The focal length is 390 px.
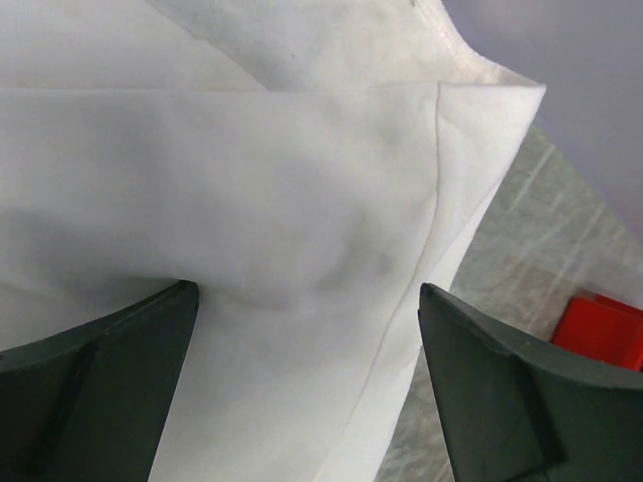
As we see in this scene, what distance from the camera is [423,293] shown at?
5.58 inches

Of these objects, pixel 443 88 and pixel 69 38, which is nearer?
pixel 69 38

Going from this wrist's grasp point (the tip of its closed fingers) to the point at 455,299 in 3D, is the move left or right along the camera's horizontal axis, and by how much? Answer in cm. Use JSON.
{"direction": "right", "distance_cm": 4.9}

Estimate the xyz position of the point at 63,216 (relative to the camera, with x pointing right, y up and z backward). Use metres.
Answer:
(-0.075, 0.008, -0.114)

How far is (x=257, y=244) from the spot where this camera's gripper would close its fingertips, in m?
0.03

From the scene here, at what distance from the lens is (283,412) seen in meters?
0.20

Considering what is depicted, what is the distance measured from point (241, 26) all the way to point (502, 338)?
122mm

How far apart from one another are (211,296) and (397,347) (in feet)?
0.43

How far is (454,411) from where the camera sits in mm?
107

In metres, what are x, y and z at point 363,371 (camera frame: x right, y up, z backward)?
(0.025, -0.075, -0.230)

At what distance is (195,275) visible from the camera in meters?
0.14

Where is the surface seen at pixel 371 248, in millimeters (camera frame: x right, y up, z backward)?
(25, -2, -193)

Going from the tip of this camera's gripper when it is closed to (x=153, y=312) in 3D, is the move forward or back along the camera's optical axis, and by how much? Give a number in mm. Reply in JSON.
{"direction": "back", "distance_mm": 35}

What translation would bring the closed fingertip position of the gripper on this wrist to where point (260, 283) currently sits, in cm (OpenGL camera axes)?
(-1.8, 0.1, -1.2)

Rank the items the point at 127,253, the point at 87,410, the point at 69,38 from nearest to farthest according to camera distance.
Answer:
1. the point at 87,410
2. the point at 69,38
3. the point at 127,253

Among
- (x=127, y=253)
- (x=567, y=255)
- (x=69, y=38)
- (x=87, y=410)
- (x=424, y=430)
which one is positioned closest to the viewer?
(x=87, y=410)

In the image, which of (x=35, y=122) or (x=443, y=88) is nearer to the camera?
(x=35, y=122)

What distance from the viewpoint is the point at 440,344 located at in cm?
12.0

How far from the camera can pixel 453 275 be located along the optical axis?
0.835ft

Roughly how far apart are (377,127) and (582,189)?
0.855 feet

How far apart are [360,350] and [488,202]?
12.5 centimetres

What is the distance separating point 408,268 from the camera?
21.7 centimetres

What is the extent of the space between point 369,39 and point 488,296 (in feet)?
0.71

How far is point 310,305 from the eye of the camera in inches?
7.28

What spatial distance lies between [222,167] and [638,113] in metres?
0.22

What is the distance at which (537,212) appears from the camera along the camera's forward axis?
303 millimetres

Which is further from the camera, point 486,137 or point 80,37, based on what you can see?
point 486,137
